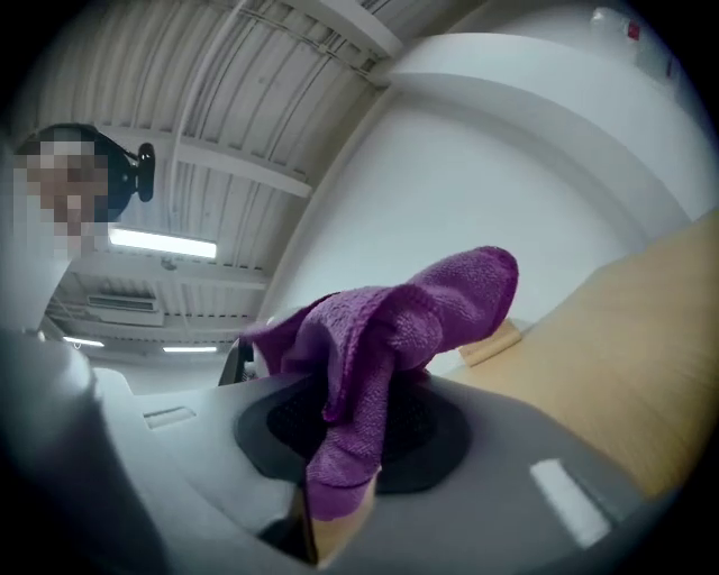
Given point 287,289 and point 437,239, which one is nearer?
point 437,239

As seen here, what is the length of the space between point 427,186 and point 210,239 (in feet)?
7.771

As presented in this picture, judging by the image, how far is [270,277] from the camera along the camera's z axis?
2.487 metres

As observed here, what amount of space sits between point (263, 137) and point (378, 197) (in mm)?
1233

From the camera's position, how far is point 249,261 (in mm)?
2231

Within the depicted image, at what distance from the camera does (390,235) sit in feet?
3.330

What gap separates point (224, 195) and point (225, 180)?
7.08 inches

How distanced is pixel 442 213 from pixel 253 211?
75.82 inches

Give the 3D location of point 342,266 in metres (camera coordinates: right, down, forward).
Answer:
(-0.129, -0.122, 1.332)

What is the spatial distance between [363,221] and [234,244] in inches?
70.99

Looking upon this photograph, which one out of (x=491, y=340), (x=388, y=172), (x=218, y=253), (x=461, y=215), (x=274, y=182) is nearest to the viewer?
(x=491, y=340)

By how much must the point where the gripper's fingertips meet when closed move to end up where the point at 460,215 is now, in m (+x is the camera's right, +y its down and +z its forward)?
(0.489, -0.372, 0.605)

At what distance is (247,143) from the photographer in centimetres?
112.4

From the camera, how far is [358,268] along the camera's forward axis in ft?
3.936

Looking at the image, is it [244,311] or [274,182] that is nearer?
[274,182]

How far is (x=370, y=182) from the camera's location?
115.1 centimetres

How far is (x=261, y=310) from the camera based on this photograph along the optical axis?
256.6 centimetres

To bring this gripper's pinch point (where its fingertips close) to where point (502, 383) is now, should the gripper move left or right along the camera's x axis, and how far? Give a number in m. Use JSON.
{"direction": "right", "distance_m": 0.311}

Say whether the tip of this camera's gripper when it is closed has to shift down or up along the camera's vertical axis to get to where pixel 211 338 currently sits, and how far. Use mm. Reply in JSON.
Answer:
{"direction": "down", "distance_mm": 1231}

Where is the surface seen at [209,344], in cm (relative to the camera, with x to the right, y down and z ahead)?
(-337.8, 140.9, 301.8)

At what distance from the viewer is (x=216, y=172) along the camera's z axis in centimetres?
118.0

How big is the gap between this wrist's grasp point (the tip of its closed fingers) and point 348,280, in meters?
1.169

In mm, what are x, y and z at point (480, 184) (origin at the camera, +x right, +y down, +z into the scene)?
(566, -454, 631)

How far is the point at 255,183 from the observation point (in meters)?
1.469

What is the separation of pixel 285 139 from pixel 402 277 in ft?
5.359

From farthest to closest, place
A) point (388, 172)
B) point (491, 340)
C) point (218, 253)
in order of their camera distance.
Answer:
point (218, 253) > point (388, 172) > point (491, 340)

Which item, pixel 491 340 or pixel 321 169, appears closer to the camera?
pixel 491 340
